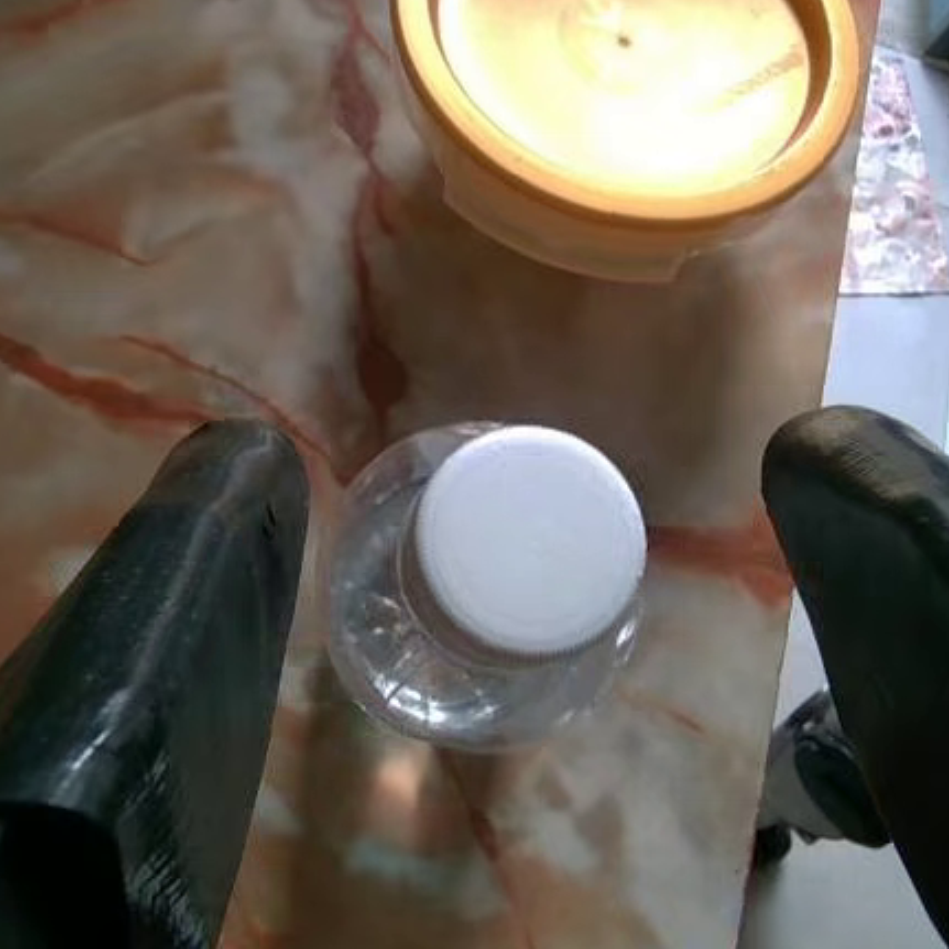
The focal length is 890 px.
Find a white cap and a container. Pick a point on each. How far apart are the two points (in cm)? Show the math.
White cap: pixel (531, 536), depth ≈ 10.5 cm
Container: pixel (630, 67), depth ≈ 24.1 cm
Offset in the image plane ≈ 11.5 cm
Depth offset = 24.1 − 10.5 = 13.6 cm
Straight-line distance = √(offset in the image plane² + depth offset²) = √(11.5² + 13.6²) = 17.8 cm
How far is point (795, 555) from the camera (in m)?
0.100
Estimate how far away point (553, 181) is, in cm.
21.4
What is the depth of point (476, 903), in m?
0.217
